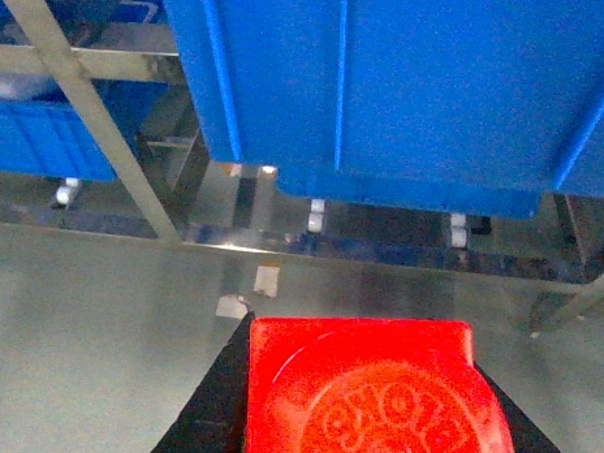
range the glossy red plastic brick at 374,419 to the surface at 90,107 ... 534 mm
range the surface at 297,8 to the surface at 297,129 ... 82 mm
range the surface at 507,352 to the surface at 508,8 ... 839 mm
range the surface at 534,54 to the surface at 577,309 ... 709 mm
range to the glossy red plastic brick at 374,419 ... 65 mm
the surface at 507,352 depth ... 951 mm
